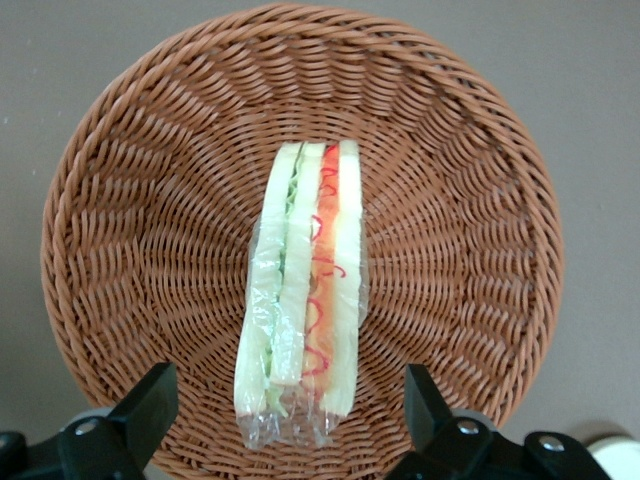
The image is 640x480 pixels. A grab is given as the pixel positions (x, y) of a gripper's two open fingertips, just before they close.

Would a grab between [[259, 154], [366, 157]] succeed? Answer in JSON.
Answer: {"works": false, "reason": "off_balance"}

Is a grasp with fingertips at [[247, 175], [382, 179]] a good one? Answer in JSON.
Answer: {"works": false, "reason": "off_balance"}

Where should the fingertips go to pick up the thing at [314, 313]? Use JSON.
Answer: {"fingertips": [[210, 325], [395, 327]]}

